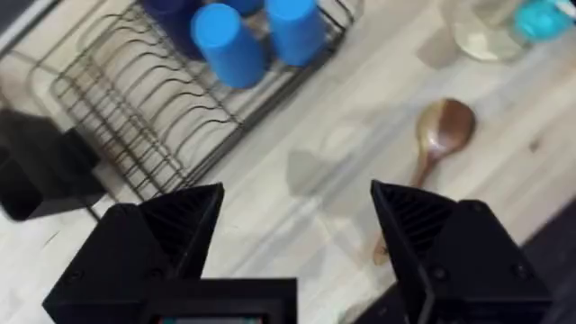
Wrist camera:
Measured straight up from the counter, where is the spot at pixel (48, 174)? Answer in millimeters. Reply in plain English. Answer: Measured up from the counter, the spot at pixel (48, 174) is at 110 mm.
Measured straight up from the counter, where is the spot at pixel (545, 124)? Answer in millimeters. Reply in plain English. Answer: The spot at pixel (545, 124) is 0 mm above the counter.
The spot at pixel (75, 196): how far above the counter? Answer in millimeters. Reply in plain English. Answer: Relative to the counter, the height of the spot at pixel (75, 196) is 92 mm.
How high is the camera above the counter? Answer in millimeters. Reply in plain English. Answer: The lens's height over the counter is 456 mm.
